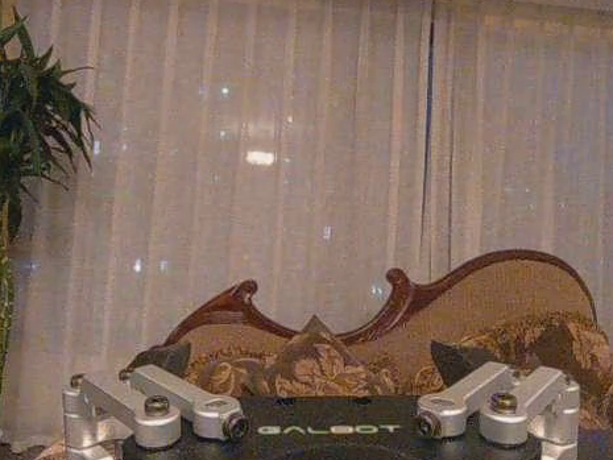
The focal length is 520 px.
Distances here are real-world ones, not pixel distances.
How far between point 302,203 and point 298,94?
548 millimetres

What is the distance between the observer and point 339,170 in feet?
8.569

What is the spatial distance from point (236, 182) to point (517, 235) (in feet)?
4.856

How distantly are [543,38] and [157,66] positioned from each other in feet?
6.692

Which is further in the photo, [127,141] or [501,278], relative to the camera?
[127,141]

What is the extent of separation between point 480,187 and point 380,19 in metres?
1.013

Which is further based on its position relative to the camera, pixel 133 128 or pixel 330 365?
pixel 133 128

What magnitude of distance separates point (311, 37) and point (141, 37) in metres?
0.842

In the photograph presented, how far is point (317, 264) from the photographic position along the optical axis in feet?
8.486

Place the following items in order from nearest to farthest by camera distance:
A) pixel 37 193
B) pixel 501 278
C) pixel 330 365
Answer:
pixel 330 365, pixel 501 278, pixel 37 193

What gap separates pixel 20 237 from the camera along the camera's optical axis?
7.807ft

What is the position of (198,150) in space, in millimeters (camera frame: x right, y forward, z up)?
(-530, 2529, 386)

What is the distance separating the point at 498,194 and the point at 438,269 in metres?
0.518

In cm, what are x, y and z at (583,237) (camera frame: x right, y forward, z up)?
(146.0, 279.2, -4.2)

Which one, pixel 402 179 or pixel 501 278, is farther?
pixel 402 179

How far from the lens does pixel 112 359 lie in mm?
2422

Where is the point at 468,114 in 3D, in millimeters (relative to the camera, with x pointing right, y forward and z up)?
(845, 2752, 606)

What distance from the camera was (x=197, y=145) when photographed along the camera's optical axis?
252.9 cm

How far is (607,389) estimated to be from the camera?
1.752 m

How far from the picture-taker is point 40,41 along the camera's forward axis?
2433 mm

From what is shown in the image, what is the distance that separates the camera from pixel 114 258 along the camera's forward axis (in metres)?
2.464

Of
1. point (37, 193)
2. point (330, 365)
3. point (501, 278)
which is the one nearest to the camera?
point (330, 365)

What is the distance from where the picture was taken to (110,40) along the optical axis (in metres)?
2.499
